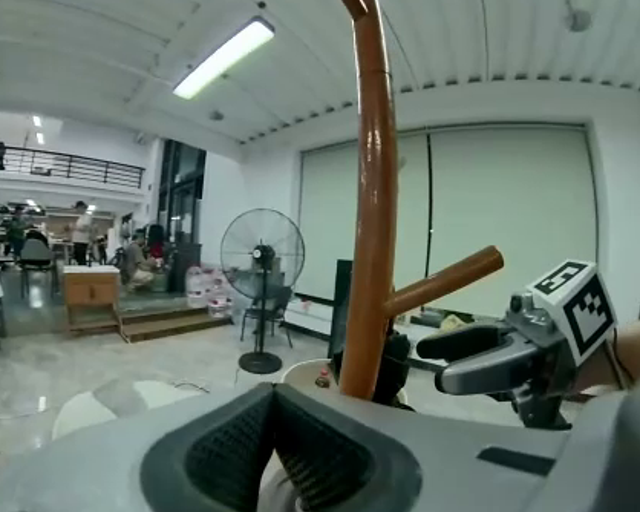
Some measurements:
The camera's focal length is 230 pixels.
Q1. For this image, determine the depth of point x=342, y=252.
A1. 305 centimetres or so.

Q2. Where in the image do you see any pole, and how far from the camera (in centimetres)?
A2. x=369, y=189, 18 centimetres

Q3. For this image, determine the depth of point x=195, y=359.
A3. Close to 185 centimetres.

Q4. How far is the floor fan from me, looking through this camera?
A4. That's 197 centimetres.

